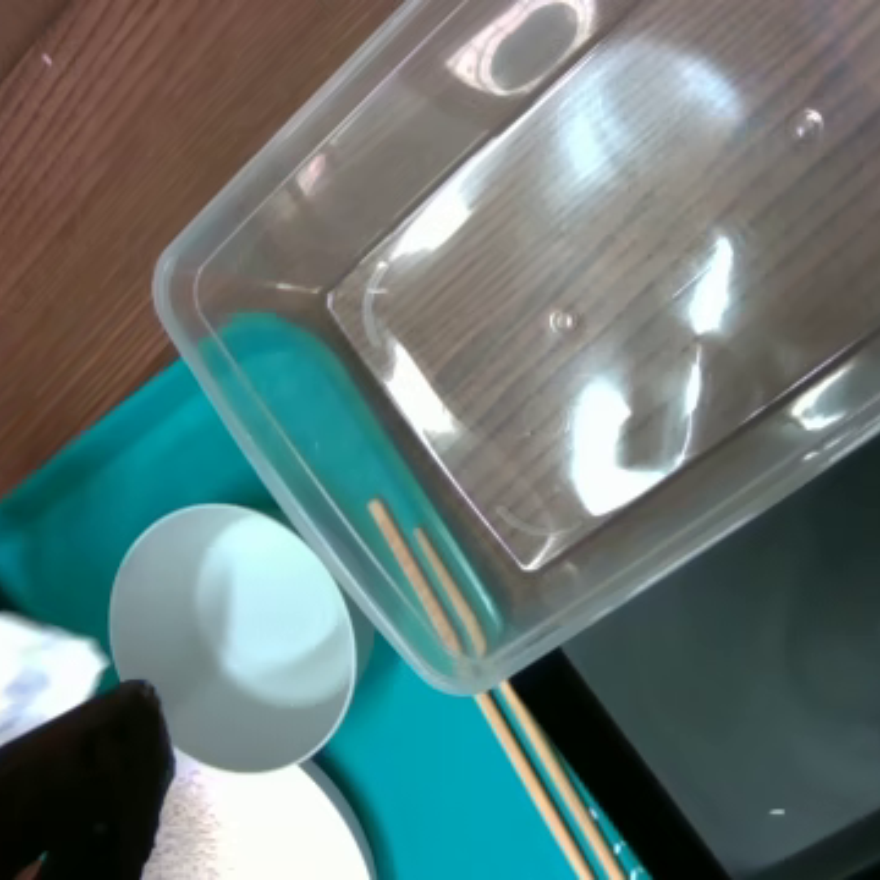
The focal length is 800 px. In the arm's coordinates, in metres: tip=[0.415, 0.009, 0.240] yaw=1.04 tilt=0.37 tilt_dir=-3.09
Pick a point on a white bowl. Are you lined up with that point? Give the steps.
White bowl: pixel (233, 627)
Going straight down, the gripper lands at: (669, 452)
Gap right in the picture ≈ -0.208 m
Gap up in the picture ≈ -0.094 m
Picture right, in the arm's axes = (cos(yaw), sin(yaw)) = (cos(1.04), sin(1.04)) = (0.506, 0.862)
Picture up, in the arm's axes = (-sin(yaw), cos(yaw)) = (-0.862, 0.506)
Move = gap right * picture right + gap up * picture up = -0.208 * (0.506, 0.862) + (-0.094) * (-0.862, 0.506) = (-0.024, -0.227) m
Goal = tip + move = (0.415, 0.009) + (-0.024, -0.227) = (0.391, -0.218) m
Length of the move = sqrt((-0.024)^2 + (-0.227)^2) = 0.228 m
Lined up (within 0.02 m)? 0.228 >= 0.02, so no
